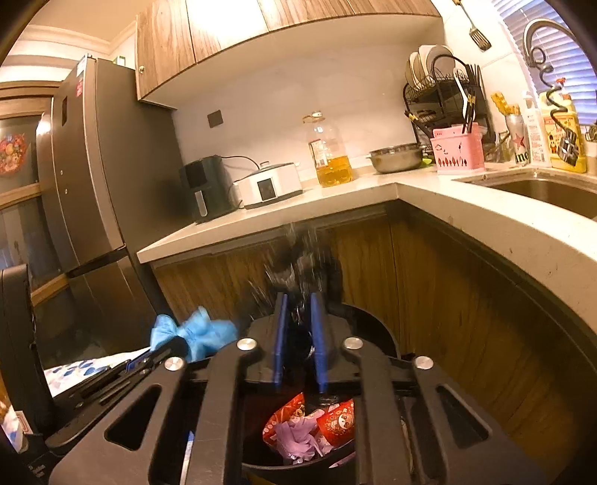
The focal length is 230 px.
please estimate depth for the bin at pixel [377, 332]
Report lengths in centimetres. 22.2 cm
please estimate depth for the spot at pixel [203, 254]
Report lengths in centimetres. 75.8 cm
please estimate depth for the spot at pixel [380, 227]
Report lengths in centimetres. 65.4 cm
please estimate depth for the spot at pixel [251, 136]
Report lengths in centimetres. 112.9 cm
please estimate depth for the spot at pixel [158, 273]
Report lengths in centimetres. 81.3 cm
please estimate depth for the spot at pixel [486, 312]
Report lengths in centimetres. 25.8 cm
